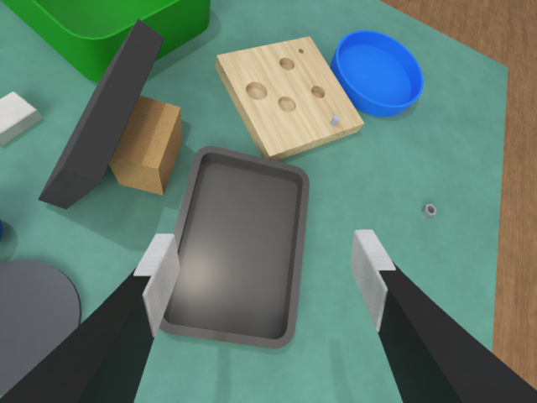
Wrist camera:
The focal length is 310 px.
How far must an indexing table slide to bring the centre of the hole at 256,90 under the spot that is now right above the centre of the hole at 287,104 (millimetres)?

35

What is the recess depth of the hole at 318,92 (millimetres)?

9

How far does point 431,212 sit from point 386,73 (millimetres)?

193

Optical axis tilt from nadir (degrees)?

25

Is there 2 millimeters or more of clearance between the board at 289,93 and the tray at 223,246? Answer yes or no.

yes

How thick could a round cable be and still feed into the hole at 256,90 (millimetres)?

23

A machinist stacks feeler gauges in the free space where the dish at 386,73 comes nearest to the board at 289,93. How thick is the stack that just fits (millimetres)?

7

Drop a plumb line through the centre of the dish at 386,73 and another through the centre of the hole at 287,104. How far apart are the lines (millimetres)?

144

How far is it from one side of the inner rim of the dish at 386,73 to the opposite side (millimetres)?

113

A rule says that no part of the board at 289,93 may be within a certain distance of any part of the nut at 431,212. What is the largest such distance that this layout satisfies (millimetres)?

112

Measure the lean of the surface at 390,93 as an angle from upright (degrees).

90

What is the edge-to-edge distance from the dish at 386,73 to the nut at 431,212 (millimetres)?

118

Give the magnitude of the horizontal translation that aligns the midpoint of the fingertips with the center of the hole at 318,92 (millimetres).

230

